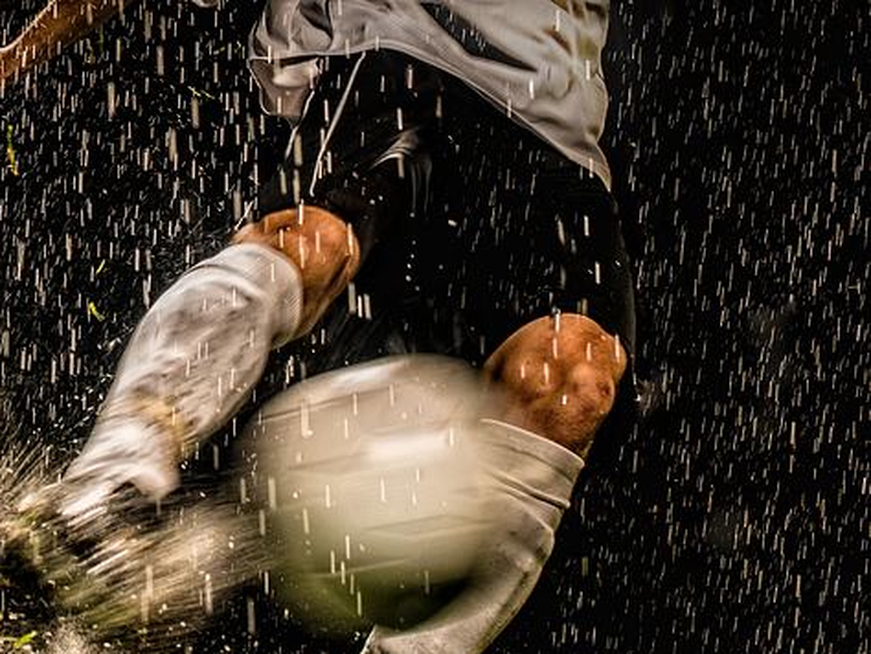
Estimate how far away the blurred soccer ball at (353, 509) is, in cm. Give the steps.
Endpoints: (371, 360), (369, 627)
Actual size ≈ 24.4 cm
Apparent size = √((371 - 369)² + (627 - 360)²) = 267 px
Focal length ≈ 4520 px
Distance from the camera = focal length · actual size / apparent size = 4520 · 24.4 / 267 = 413.1 cm
